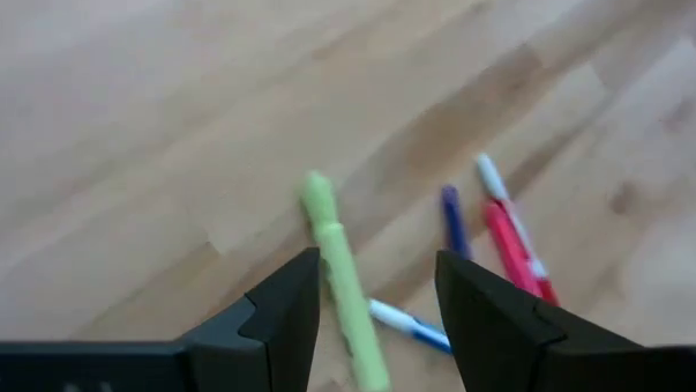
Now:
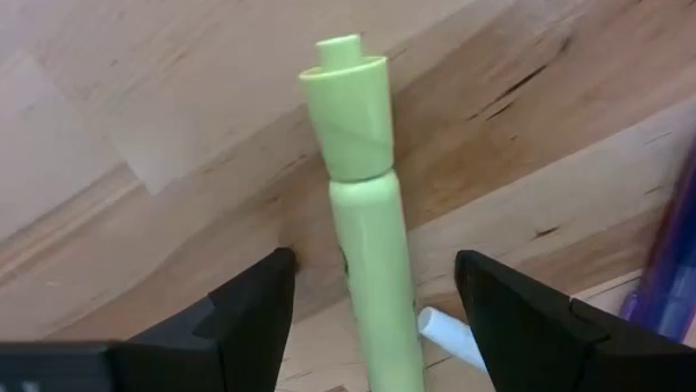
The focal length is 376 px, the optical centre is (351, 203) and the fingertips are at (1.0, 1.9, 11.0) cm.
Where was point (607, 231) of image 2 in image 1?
[426, 249]
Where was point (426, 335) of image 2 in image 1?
[374, 314]
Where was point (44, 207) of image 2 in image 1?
[162, 269]
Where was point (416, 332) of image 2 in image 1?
[368, 313]
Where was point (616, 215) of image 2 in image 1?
[426, 239]
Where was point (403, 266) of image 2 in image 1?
[355, 273]
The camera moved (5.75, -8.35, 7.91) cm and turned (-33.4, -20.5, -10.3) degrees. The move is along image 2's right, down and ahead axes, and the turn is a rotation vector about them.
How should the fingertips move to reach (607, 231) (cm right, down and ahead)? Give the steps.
Same point in image 1: (426, 249)
Lens distortion: small
Without the rotation = (426, 249) rotated by (33.4, 20.5, 10.3) degrees = (615, 36)
Parallax in y = 36 − 231 = -195 px
Pixels from centre = 36 − 203 = -167 px
Depth = (focal length × move down − pixels from centre × move ahead) ÷ parallax = (376 × (-8.35) − (-167) × 7.91) ÷ (-195) = (-3139.6 − (-1320.97)) ÷ (-195) = -1818.63 ÷ (-195) = 9.3 cm
Right of the camera = (x − centre x) × depth ÷ focal length = (607 − 351) × 9.3 ÷ 376 = 6.3 cm
Down from the camera = (y − centre y) × depth ÷ focal length = (231 − 203) × 9.3 ÷ 376 = 0.7 cm
Offset = (right, down, depth) − fingertips = (6.3, 0.7, 9.3) − (1.0, 1.9, 11.0) = (5.3, -1.2, -1.7) cm
Between the fingers? no
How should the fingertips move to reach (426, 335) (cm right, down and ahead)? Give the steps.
Same point in image 1: (374, 314)
Lens distortion: small
Without the rotation = (374, 314) rotated by (33.4, 20.5, 10.3) degrees = (520, 103)
Parallax in y = 103 − 335 = -232 px
Pixels from centre = 103 − 203 = -100 px
Depth = (focal length × move down − pixels from centre × move ahead) ÷ parallax = (376 × (-8.35) − (-100) × 7.91) ÷ (-232) = (-3139.6 − (-791)) ÷ (-232) = -2348.6 ÷ (-232) = 10.1 cm
Right of the camera = (x − centre x) × depth ÷ focal length = (426 − 351) × 10.1 ÷ 376 = 2.0 cm
Down from the camera = (y − centre y) × depth ÷ focal length = (335 − 203) × 10.1 ÷ 376 = 3.5 cm
Offset = (right, down, depth) − fingertips = (2.0, 3.5, 10.1) − (1.0, 1.9, 11.0) = (1.0, 1.6, -0.9) cm
Between the fingers? maybe
